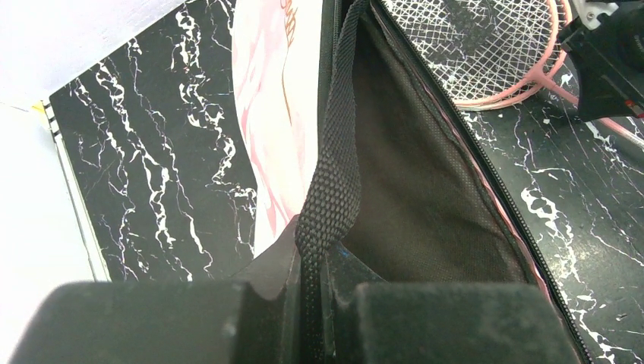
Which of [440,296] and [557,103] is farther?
[557,103]

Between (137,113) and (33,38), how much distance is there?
168 millimetres

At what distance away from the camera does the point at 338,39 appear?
5.47 inches

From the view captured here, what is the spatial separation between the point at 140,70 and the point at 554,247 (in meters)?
0.616

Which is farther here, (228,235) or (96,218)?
(96,218)

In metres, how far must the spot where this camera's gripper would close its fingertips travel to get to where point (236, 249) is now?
0.311

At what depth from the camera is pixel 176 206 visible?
465 millimetres

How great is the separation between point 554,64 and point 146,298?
482mm

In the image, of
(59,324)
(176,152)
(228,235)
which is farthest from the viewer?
(176,152)

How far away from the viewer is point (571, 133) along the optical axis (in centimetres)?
36.7

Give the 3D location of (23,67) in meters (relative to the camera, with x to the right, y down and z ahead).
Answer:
(-0.449, -0.181, 0.500)

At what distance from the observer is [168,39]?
515mm

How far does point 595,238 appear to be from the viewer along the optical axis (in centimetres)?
34.6

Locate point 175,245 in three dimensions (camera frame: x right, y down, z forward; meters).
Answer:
(-0.194, 0.083, 0.456)

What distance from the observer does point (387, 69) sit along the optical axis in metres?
0.190

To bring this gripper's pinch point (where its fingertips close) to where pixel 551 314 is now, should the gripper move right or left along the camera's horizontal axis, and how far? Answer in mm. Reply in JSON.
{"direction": "right", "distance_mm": 25}

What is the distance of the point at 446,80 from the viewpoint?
0.408m

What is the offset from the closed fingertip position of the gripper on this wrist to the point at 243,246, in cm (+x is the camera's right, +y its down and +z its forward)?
(-9.3, 6.2, 28.4)

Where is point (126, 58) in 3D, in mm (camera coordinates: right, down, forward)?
(-307, -206, 528)

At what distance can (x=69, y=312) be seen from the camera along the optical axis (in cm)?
3.2

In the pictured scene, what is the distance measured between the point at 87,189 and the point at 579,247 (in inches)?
25.89

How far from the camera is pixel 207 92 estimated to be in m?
0.484

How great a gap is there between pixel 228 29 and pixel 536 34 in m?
0.414

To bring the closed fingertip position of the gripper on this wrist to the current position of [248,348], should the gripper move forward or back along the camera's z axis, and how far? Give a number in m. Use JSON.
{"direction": "back", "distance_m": 0.112}

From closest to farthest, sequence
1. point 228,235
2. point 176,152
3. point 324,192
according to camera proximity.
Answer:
point 324,192
point 228,235
point 176,152

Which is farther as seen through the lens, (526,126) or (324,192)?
(526,126)

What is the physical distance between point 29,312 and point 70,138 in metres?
0.267
